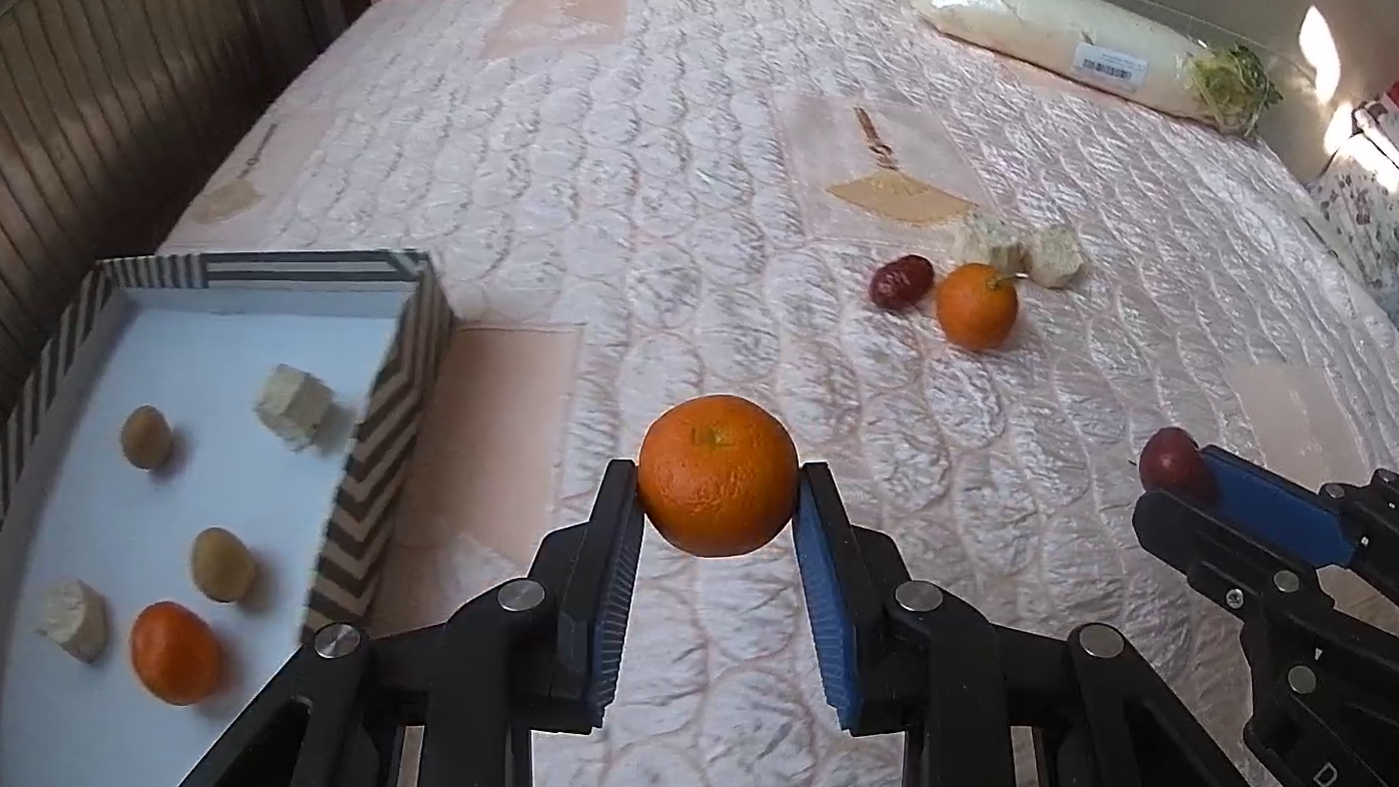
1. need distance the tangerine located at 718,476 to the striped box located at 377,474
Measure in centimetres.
11.9 cm.
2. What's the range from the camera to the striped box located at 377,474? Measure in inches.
6.4 in.
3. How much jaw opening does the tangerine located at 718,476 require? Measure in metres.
0.029 m.
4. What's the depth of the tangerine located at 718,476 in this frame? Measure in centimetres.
10.5 cm.
